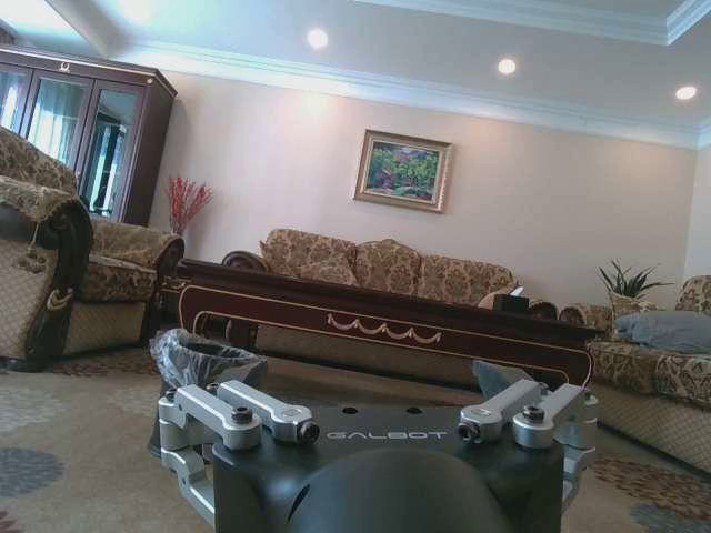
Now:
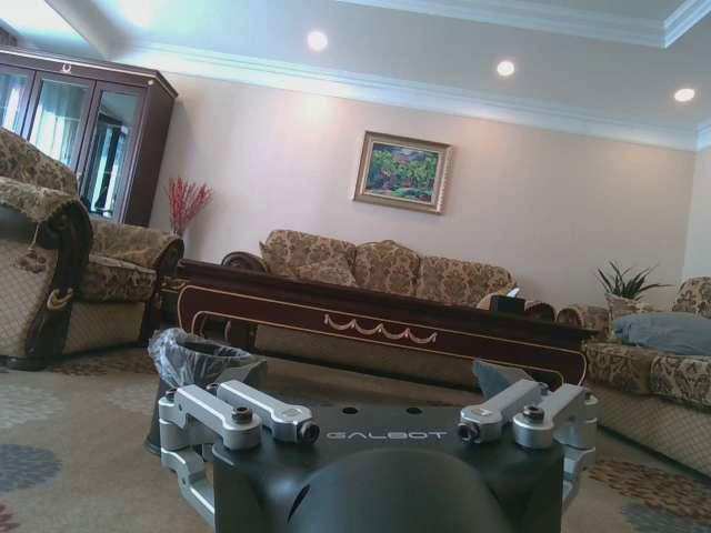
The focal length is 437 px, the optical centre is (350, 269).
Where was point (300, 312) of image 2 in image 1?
[303, 312]
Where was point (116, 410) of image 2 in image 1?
[117, 412]
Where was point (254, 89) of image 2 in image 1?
[254, 88]
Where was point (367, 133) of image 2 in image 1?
[367, 132]
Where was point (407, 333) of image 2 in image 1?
[410, 333]
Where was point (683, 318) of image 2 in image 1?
[687, 316]
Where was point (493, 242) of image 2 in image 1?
[494, 241]
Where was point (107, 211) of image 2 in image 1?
[105, 210]
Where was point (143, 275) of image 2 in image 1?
[144, 275]
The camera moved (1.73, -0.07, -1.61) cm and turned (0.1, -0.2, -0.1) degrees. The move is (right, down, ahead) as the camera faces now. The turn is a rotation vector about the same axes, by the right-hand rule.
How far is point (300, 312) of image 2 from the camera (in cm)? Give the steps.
In image 1: (303, 312)
Lens distortion: small
With the camera's turn undone = (303, 312) rotated by (-0.1, 0.2, 0.1) degrees = (304, 313)
Shift in x = 304 - 300 = 4 px, too small to triangulate
Depth ≈ 176.8 cm
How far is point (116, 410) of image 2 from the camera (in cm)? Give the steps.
In image 1: (117, 412)
Lens distortion: small
With the camera's turn undone = (117, 412) rotated by (-0.1, 0.2, 0.1) degrees = (119, 412)
Shift in x = 119 - 116 = 3 px, too small to triangulate
Depth ≈ 133.5 cm
